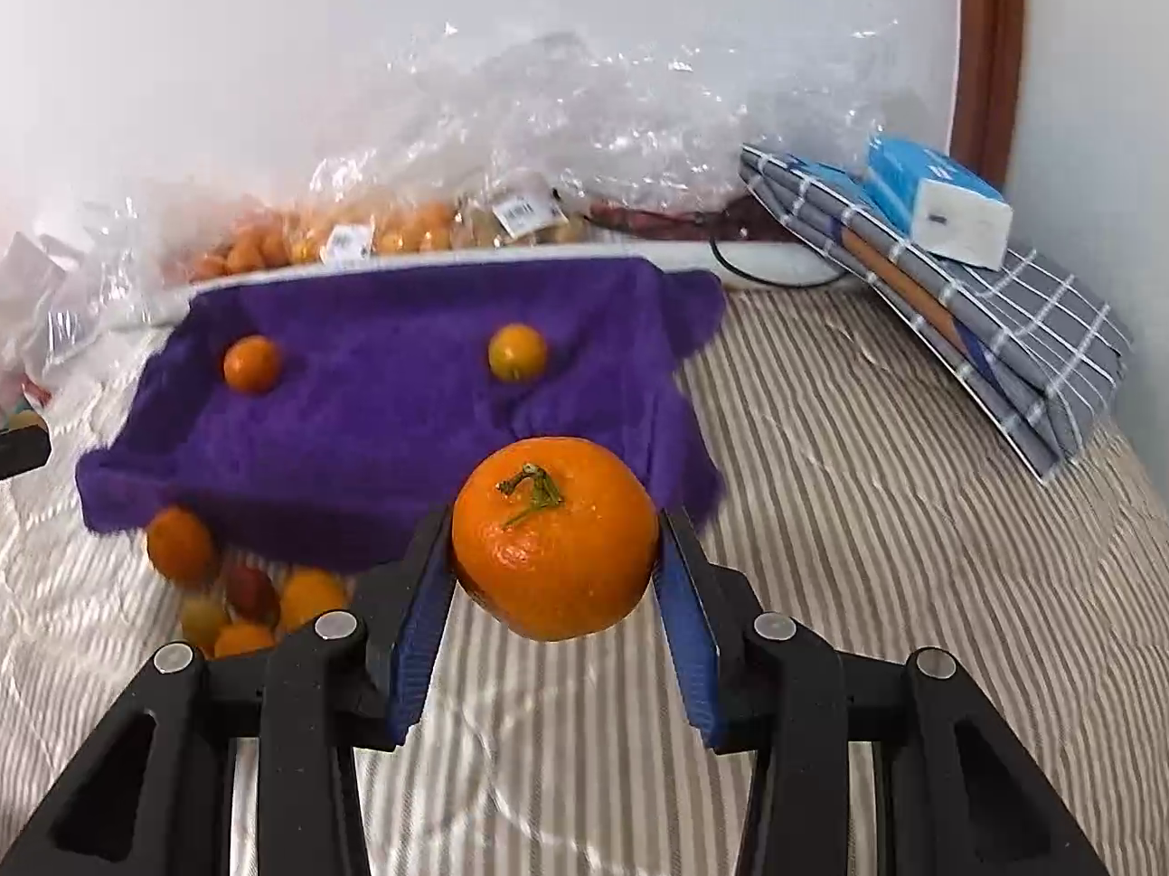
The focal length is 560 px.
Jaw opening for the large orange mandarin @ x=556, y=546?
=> Best guess: 4.0 cm.
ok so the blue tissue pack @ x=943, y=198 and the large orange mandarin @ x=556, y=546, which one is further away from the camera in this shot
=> The blue tissue pack sits farther back.
